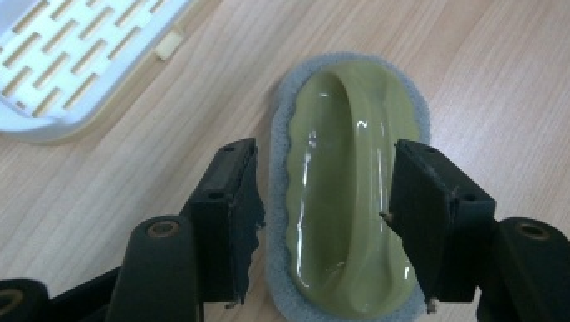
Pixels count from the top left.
In this picture, how far from the camera is the spot at (175, 53)? Tell me briefly.
=> I'd estimate 195mm.
Estimate the true distance between the spot at (226, 254) and the spot at (137, 67). Tell me briefly.
=> Somewhere around 140mm.
Measure the straight-line distance from the spot at (93, 143) to the spot at (175, 53). Tell me briefly.
=> Roughly 63mm in a straight line.
How far away does the spot at (137, 67) sit from the point where this was shot? Tell me briefly.
=> Depth: 184mm.
